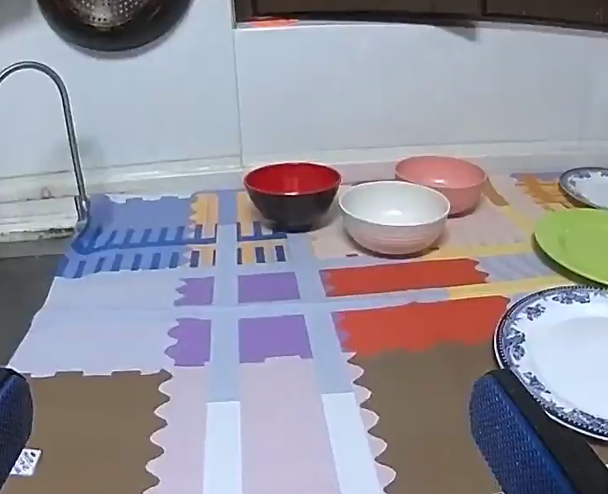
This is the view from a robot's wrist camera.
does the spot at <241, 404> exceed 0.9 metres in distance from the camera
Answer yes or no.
No.

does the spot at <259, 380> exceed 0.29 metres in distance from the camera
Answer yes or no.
Yes.

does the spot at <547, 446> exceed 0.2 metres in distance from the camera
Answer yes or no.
No.

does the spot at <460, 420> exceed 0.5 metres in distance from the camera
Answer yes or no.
No.

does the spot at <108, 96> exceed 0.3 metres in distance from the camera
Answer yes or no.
Yes.

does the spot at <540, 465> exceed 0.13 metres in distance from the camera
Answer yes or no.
No.

